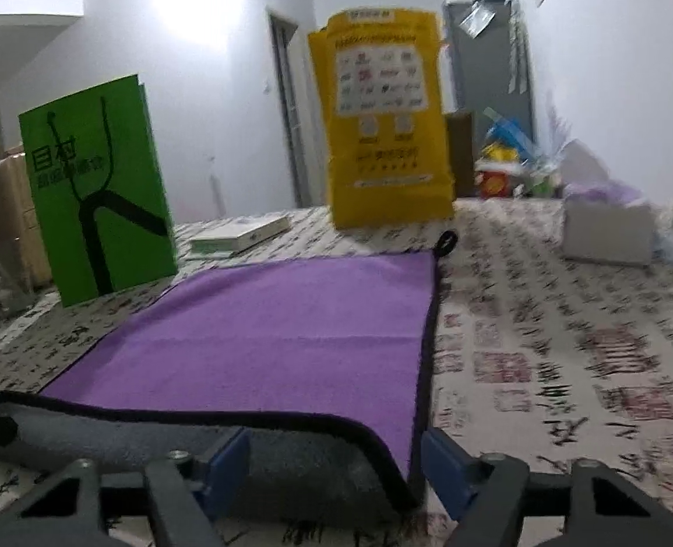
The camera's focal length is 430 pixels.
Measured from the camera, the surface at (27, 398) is 216 mm away.
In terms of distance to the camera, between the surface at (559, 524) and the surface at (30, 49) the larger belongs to the surface at (30, 49).
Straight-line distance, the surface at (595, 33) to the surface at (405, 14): 1232 mm.
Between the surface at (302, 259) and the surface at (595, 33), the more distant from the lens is the surface at (595, 33).
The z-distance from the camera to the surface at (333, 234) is 615 mm.
